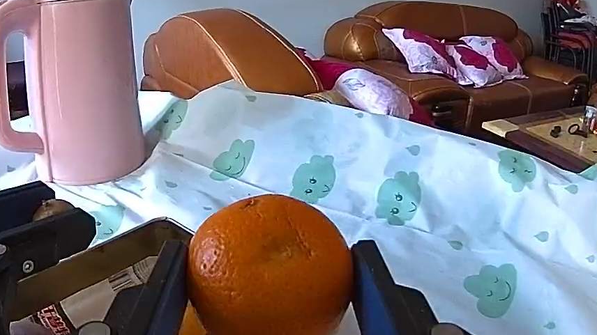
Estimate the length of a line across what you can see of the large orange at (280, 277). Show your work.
Actual span ≈ 4.3 cm
Edge pixels: (187, 270), (353, 283)
Span in the image = sqrt((353 - 187)^2 + (283 - 270)^2) = 167 px
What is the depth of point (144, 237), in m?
0.30
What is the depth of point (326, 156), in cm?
45.5
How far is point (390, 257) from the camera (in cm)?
33.1
